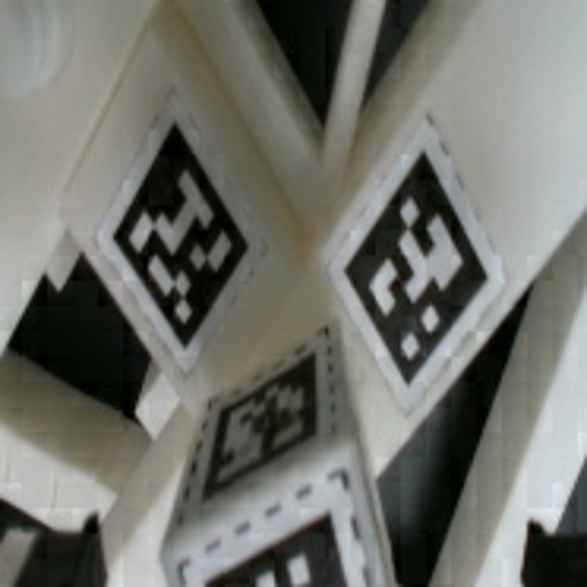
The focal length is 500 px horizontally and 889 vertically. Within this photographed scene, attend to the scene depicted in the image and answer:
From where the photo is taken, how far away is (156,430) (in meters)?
0.188

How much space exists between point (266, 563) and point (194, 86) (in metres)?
0.052

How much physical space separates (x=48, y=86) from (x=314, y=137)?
5.2 centimetres

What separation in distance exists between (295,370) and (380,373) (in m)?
0.021

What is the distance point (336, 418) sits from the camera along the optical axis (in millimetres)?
74

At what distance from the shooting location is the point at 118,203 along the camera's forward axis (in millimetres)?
97

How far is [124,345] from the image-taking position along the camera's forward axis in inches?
8.34

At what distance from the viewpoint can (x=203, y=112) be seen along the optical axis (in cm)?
9.5

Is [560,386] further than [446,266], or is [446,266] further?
[560,386]

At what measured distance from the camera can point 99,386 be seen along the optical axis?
216mm

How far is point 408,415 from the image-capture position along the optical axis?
105 mm

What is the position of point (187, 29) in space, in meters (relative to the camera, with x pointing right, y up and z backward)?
(-0.021, 0.029, -0.097)

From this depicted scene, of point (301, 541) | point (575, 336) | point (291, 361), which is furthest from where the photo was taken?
point (575, 336)

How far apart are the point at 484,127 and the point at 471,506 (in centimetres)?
15.1

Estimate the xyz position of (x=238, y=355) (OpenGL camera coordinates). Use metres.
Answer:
(-0.012, -0.007, -0.104)

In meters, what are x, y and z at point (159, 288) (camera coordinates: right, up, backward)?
(-0.028, 0.001, -0.102)

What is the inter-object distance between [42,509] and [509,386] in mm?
191

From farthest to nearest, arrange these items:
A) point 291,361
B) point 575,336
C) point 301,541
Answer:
1. point 575,336
2. point 291,361
3. point 301,541

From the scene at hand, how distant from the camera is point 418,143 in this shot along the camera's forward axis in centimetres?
9.3

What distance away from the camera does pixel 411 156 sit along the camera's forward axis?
0.094 metres

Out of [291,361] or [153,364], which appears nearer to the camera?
[291,361]

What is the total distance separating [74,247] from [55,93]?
9.1 centimetres

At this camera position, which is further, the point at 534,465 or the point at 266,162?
the point at 534,465
